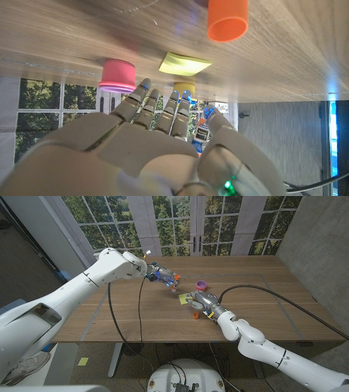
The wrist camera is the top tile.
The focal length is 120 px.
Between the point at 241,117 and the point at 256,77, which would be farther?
the point at 241,117

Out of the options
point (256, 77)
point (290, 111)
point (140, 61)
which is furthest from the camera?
point (290, 111)

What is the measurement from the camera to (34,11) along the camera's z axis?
0.378ft

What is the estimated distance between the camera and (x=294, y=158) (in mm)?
1573

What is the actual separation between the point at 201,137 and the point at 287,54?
0.175m

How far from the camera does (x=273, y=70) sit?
223 millimetres

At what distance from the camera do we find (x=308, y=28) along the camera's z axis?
11.5 cm

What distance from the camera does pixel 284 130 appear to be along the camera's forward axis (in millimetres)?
1678

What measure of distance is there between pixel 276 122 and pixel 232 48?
2143 mm

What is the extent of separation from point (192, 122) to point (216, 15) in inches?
29.68

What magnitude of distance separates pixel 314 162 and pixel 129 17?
2.203 meters

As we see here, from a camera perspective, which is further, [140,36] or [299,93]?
[299,93]

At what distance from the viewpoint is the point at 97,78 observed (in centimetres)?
37.0

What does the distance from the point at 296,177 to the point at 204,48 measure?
2239 mm

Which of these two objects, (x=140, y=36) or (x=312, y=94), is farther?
(x=312, y=94)

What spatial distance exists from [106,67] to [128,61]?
0.038 metres

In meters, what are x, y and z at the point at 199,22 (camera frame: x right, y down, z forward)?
(0.022, -0.070, 0.116)

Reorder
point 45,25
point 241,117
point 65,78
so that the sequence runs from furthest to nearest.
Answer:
point 241,117
point 65,78
point 45,25

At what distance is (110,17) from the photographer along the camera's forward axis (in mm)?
117

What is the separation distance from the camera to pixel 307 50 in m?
0.153

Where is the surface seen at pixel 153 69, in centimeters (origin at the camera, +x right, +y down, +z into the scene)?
(-4.9, -6.4, 25.7)

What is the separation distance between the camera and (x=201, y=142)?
0.235 meters

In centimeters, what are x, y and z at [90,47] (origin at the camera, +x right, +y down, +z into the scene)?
(-12.5, -7.4, 17.7)
